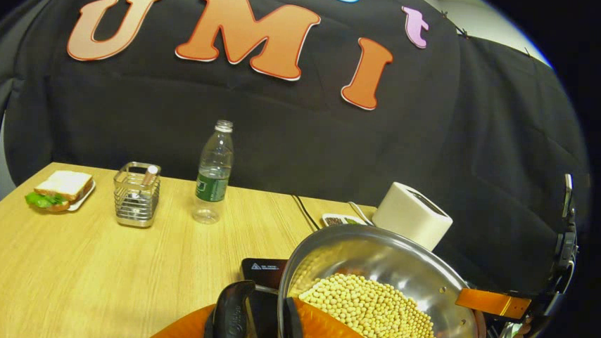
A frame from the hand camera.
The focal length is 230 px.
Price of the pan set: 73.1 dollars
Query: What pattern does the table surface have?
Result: light wood grain
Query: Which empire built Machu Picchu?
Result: The Inca Empire
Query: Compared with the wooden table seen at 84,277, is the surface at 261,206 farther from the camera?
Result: yep
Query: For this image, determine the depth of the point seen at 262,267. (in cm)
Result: roughly 29.0 centimeters
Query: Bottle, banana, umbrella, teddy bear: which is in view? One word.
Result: Bottle
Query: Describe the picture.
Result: A metal pan of pale yellow beans is held near a wooden table with a sandwich, a wire basket, a plastic bottle and a white appliance-like object, in front of a black curtain with large letters.
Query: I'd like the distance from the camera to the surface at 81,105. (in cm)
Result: roughly 42.6 centimeters
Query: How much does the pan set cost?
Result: 73.1 dollars
